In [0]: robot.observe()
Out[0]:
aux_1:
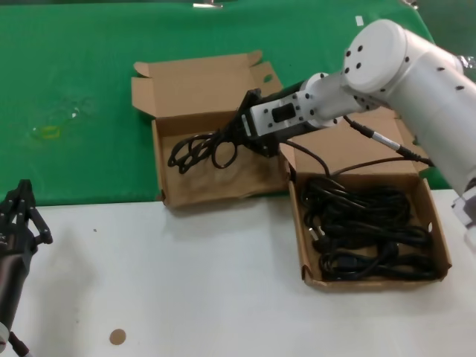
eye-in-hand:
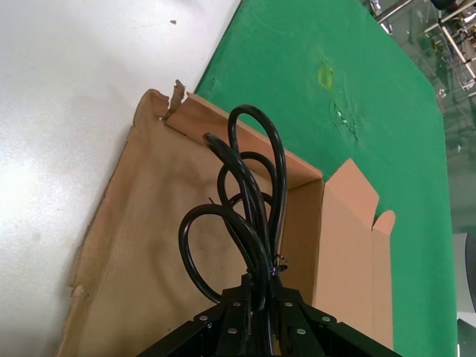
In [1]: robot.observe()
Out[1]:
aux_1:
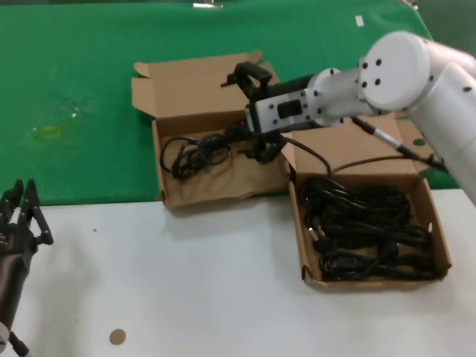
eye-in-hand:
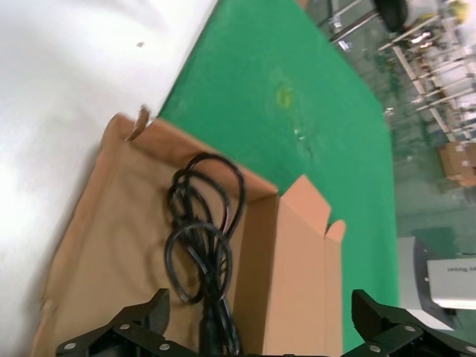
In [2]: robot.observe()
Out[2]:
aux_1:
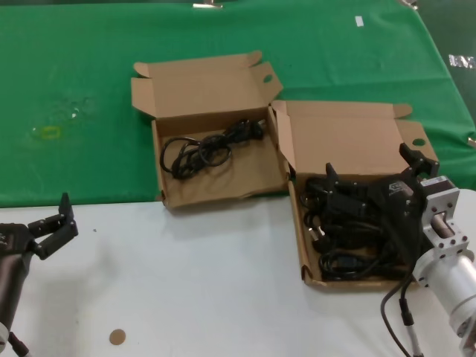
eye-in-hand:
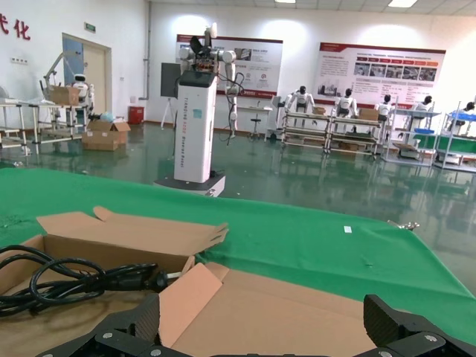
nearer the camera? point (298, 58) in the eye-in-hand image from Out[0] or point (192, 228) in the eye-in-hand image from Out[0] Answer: point (192, 228) in the eye-in-hand image from Out[0]
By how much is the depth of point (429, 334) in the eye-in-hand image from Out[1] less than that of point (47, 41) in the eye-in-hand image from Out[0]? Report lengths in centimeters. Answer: 14.5 centimeters
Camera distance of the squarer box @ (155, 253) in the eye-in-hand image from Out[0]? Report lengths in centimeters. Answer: 25.1 centimeters
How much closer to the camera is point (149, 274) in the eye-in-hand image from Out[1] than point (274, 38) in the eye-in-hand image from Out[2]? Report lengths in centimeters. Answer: 593.4 centimeters
